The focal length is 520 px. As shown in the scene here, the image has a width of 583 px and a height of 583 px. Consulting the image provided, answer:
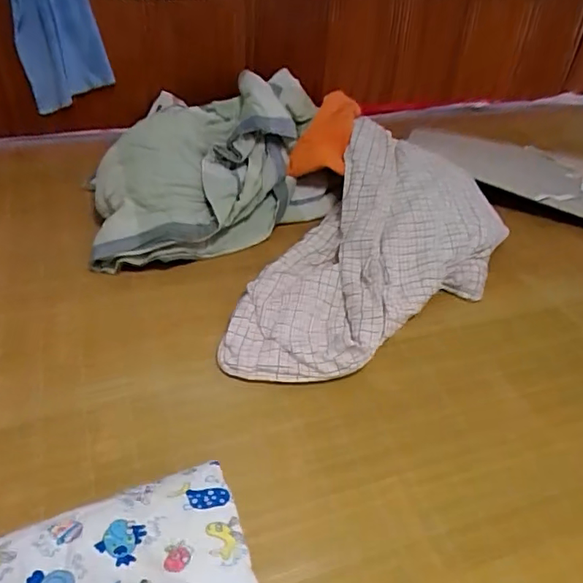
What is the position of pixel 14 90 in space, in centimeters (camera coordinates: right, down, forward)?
(-57.2, -41.6, 106.8)

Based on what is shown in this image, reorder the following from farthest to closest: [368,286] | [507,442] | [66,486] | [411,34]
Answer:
[411,34], [368,286], [507,442], [66,486]

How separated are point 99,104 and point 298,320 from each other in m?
0.662

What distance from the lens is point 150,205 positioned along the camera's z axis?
0.805 metres

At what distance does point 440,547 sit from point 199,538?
10.10 inches

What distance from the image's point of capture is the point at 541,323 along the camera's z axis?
810 millimetres

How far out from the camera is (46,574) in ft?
1.405

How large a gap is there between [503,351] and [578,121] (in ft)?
2.940

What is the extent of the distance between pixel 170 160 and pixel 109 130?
27.2 centimetres

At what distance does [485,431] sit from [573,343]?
0.250 meters

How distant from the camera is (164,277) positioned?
84.5cm

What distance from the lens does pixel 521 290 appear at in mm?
867

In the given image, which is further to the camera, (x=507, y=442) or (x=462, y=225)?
(x=462, y=225)

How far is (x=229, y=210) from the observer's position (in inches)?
34.05

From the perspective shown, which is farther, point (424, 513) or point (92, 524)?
point (424, 513)

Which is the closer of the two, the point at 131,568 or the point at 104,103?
the point at 131,568

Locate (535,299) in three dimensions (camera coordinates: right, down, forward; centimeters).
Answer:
(40.4, 1.4, 85.4)

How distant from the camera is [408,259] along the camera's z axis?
0.827 metres

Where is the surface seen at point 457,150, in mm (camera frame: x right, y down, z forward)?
(406, -345, 1261)

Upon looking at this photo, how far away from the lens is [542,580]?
20.45 inches

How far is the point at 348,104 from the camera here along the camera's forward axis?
1.071 meters

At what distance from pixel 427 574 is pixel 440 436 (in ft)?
0.555

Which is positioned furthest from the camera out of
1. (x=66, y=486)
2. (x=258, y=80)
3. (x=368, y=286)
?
(x=258, y=80)
